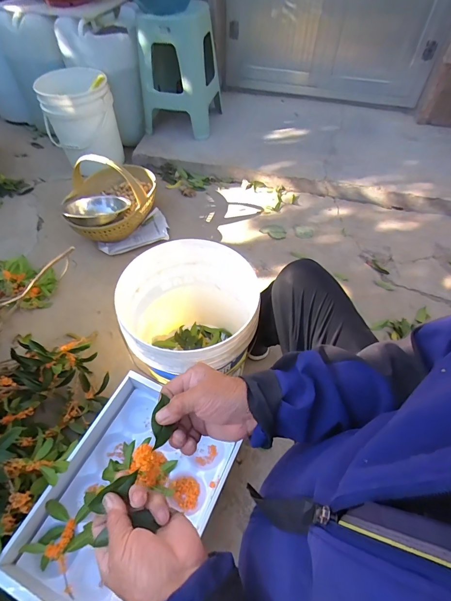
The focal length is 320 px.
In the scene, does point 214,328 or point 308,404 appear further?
point 214,328

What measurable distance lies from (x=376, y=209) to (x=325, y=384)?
149.7cm

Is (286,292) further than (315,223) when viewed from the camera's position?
No

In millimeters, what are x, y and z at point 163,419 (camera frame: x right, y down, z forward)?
(-68, 130, 348)

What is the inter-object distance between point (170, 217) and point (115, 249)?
0.30 meters

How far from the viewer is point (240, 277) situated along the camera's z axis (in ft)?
2.87

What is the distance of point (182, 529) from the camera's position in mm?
307

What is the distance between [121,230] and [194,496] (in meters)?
0.97

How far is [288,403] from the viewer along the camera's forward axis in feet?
1.12

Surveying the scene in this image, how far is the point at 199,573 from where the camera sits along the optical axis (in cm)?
26.5

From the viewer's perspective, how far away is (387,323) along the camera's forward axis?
1.11 meters

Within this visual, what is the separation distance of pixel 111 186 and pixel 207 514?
137.8 cm

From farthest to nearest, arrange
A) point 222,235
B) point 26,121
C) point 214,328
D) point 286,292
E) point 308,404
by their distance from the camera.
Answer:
point 26,121 → point 222,235 → point 214,328 → point 286,292 → point 308,404

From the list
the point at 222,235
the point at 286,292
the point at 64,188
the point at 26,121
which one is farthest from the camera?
the point at 26,121

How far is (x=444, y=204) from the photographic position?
60.32 inches

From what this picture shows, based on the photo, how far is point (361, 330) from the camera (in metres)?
0.52

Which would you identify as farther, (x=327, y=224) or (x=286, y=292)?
(x=327, y=224)

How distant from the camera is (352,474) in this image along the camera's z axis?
17.9 cm

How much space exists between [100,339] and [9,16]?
5.717ft

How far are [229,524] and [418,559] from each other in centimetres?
74.8

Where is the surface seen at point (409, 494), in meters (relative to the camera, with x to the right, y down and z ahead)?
(0.085, 0.090, 0.148)

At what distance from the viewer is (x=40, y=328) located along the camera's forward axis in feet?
3.55

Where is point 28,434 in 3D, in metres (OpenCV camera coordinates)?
(-0.506, 0.343, 0.820)
